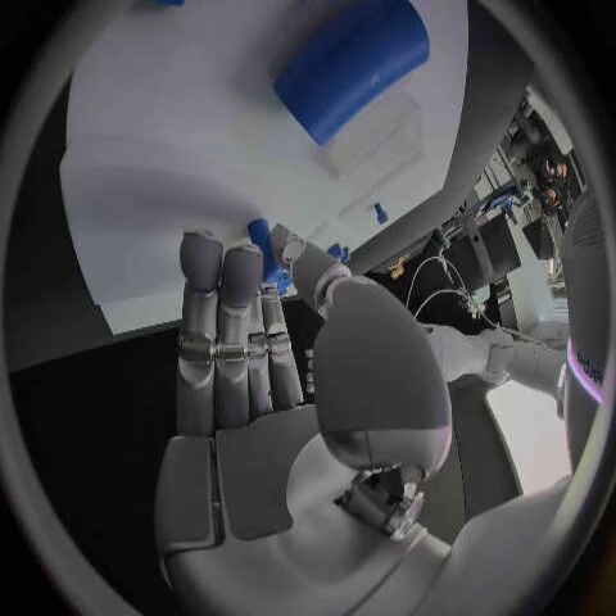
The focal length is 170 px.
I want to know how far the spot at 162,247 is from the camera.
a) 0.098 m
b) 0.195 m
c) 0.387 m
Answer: a
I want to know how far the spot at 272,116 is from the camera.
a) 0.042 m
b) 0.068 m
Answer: b
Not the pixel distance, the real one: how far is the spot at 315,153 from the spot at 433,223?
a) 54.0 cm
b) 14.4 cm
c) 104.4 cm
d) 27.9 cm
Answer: a
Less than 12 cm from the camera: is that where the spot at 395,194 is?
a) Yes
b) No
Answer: b
